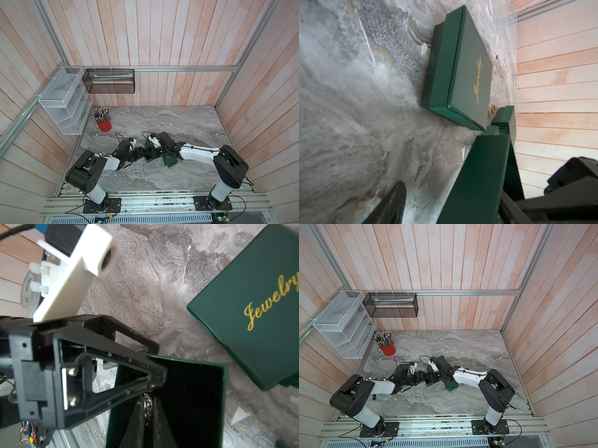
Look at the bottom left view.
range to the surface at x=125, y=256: 21.4 cm
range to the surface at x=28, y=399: 7.8 cm
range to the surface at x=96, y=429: 20.9 cm
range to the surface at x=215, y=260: 14.1 cm
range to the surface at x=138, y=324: 18.7 cm
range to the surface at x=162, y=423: 7.0 cm
